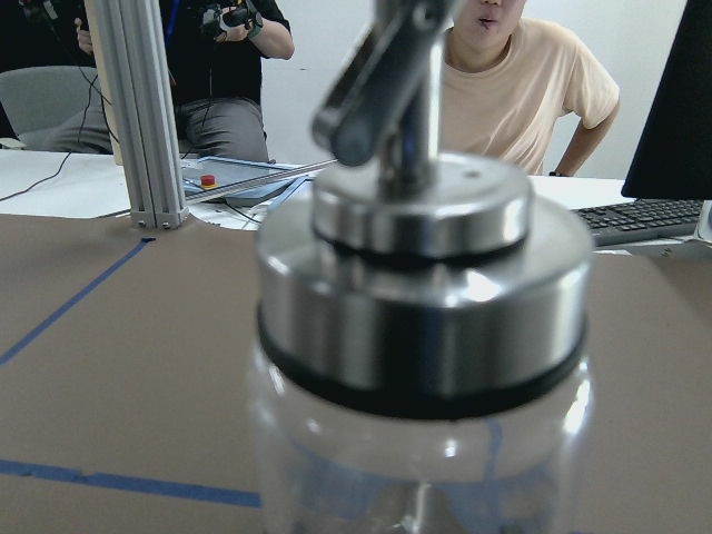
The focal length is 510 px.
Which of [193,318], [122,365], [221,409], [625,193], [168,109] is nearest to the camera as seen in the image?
[221,409]

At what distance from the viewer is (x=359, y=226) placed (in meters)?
0.276

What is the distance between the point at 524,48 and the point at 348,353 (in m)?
1.124

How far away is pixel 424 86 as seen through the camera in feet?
0.824

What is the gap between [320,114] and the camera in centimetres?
21.9

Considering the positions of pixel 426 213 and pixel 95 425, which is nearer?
pixel 426 213

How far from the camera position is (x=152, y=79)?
580 millimetres

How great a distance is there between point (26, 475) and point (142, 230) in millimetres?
382

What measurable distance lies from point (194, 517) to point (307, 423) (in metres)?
0.092

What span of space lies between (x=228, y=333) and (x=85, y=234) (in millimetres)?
311

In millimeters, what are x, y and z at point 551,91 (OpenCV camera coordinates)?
(459, -411, 1218)

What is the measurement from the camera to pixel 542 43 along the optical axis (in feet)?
3.820

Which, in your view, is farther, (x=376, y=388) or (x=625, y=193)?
(x=625, y=193)

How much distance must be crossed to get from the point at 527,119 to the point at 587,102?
5.92 inches

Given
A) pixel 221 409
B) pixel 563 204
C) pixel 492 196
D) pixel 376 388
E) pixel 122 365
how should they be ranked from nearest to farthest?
pixel 376 388
pixel 492 196
pixel 221 409
pixel 122 365
pixel 563 204

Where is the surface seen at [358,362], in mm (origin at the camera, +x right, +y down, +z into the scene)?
(1, 48, 256)

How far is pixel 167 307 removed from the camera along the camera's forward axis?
49.5 cm

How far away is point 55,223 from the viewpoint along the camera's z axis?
0.679m

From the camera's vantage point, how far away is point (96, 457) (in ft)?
1.083

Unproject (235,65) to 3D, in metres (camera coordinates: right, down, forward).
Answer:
(-0.375, -0.616, 1.581)

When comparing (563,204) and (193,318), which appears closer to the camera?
(193,318)

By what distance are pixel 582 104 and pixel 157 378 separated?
1196 millimetres

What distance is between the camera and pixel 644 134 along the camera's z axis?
651 mm
